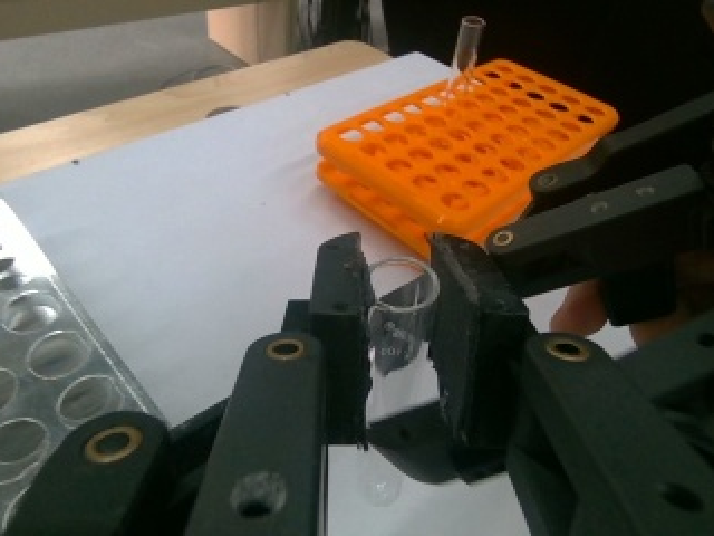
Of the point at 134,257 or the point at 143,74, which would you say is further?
the point at 143,74

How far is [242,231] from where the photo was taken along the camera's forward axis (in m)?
0.320

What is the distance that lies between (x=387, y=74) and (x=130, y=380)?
1.458 feet

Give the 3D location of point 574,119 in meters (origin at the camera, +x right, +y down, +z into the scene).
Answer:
(0.172, -0.118, 0.387)

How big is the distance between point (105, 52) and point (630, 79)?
1.912 meters

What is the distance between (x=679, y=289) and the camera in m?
0.136

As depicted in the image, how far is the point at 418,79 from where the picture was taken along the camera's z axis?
515 mm

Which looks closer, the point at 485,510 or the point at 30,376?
the point at 30,376

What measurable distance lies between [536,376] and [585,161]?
0.289 ft

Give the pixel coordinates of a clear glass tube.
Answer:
(393, 336)

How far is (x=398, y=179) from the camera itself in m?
0.299

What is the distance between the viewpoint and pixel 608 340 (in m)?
0.295

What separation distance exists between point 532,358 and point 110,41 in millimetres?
2423

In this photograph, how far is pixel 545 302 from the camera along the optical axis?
310 millimetres

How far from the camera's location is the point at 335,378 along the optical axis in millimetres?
83

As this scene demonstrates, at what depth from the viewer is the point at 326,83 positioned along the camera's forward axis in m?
0.483

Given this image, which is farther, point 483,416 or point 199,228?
point 199,228

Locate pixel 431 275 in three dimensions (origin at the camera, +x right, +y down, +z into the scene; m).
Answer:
(0.017, 0.002, 0.108)
